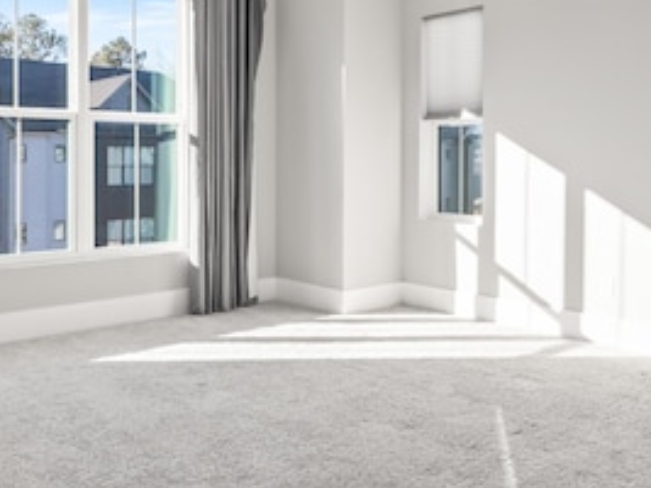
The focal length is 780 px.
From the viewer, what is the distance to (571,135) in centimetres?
501

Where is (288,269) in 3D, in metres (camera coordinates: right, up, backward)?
(-0.29, -0.19, -6.34)

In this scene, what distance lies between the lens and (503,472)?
3.00m

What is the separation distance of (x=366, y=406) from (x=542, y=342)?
1686 mm

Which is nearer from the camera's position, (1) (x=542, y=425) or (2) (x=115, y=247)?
(1) (x=542, y=425)

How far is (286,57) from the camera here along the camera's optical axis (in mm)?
6181

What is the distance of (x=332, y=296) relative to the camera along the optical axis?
19.6 feet

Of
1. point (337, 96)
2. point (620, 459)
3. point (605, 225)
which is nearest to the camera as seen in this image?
point (620, 459)

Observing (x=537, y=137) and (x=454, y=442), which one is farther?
(x=537, y=137)

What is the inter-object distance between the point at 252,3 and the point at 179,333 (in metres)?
2.57

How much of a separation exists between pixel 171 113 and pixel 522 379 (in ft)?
10.4

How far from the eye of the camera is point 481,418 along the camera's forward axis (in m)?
3.59

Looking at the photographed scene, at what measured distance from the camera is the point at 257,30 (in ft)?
19.6

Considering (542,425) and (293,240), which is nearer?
(542,425)

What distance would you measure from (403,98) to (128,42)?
2.17 meters

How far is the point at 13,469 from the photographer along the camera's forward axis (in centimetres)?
303

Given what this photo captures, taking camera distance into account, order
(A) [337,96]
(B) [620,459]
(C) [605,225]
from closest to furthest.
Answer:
(B) [620,459] → (C) [605,225] → (A) [337,96]

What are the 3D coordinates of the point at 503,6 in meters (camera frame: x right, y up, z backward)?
(1.26, 1.68, -5.32)

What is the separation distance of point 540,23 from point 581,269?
5.43 ft

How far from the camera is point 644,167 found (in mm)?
4624

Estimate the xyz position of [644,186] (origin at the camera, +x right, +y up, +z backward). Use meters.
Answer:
(1.91, 0.35, -4.63)

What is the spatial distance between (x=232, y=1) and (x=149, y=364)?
9.33 ft

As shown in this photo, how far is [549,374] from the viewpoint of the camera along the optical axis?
427 cm
